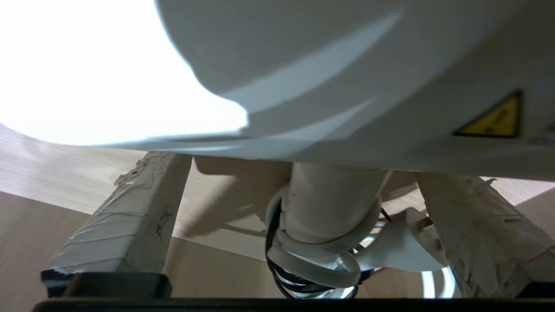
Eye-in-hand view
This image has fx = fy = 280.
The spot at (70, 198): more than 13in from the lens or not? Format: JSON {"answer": false}
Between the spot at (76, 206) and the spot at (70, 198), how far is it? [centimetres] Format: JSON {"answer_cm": 0.6}
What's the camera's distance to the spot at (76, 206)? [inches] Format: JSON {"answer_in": 7.4}
